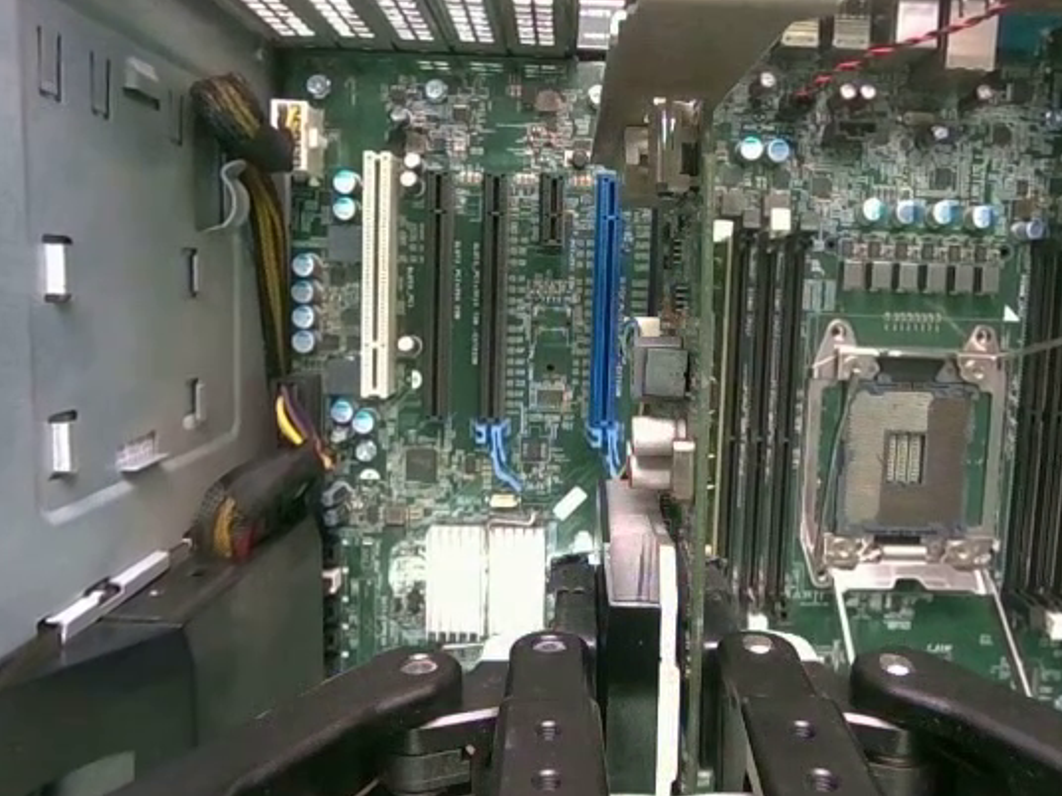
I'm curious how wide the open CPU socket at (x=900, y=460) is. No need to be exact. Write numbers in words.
three inches
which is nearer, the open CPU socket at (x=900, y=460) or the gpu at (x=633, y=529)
the gpu
